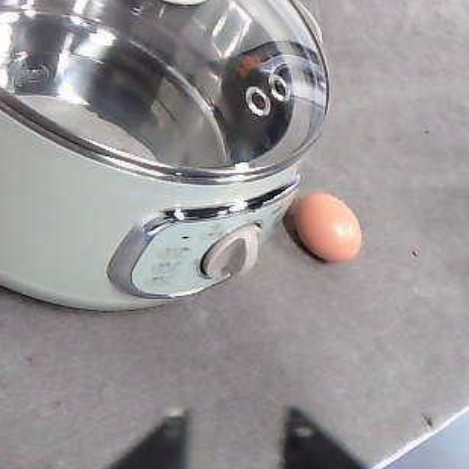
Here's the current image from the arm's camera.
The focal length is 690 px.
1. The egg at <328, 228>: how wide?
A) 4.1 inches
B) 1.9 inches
B
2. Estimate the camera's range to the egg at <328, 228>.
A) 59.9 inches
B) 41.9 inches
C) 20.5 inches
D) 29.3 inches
C
